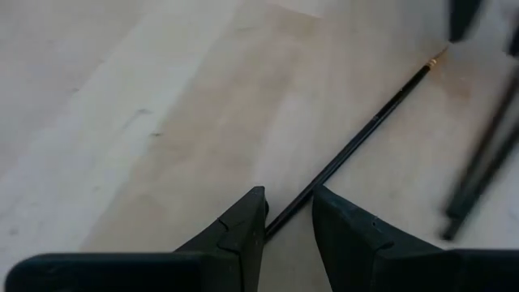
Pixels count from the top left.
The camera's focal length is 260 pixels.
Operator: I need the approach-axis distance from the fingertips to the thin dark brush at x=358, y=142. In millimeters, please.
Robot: 16 millimeters
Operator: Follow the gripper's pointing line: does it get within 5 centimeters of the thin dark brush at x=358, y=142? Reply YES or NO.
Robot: YES
